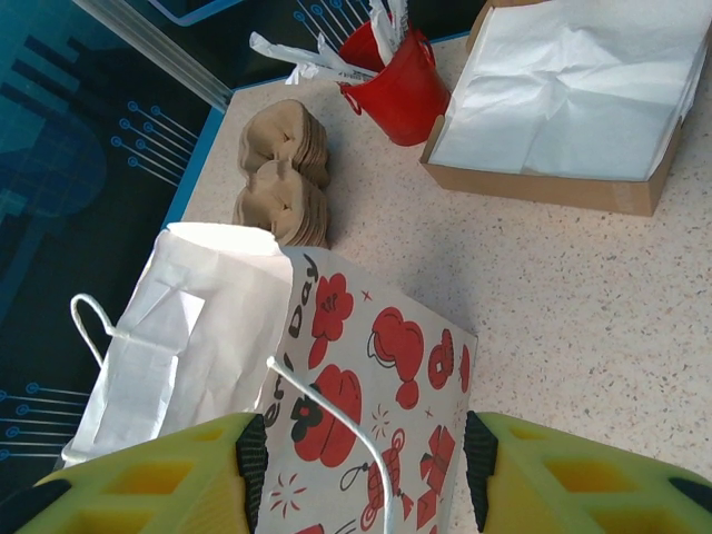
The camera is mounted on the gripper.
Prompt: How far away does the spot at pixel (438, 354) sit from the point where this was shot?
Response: 339 millimeters

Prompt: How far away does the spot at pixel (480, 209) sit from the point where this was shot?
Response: 452 millimeters

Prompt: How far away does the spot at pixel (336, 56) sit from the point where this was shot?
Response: 422 millimeters

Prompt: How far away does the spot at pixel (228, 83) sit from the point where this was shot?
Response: 882 millimeters

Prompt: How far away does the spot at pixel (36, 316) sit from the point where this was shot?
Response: 719 millimeters

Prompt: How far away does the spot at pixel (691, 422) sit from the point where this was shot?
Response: 299 millimeters

